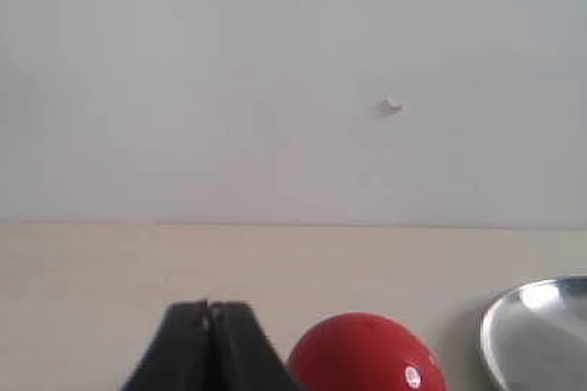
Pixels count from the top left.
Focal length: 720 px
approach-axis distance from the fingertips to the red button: 22.9 cm
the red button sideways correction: 8.9 cm right
